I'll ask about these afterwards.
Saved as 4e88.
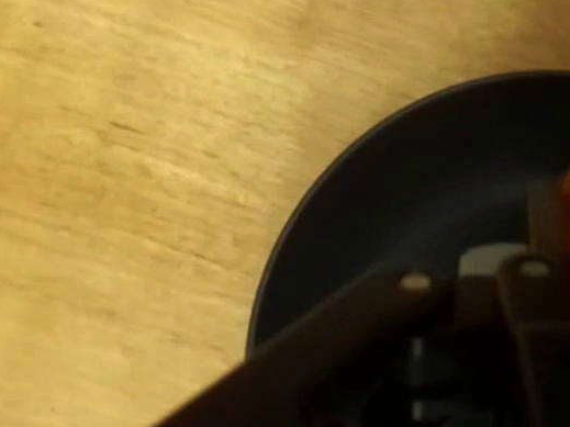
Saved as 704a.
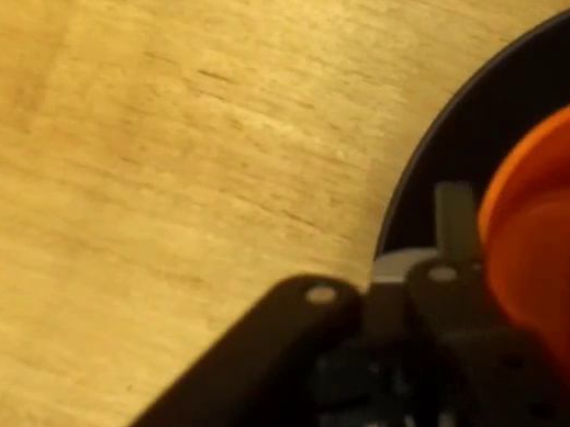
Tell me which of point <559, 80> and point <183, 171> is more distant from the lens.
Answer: Point <183, 171>
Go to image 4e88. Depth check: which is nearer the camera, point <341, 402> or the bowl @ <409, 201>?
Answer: Point <341, 402>
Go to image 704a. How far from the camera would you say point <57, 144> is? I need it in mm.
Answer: 278mm
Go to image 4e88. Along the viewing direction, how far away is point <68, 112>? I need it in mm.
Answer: 303mm
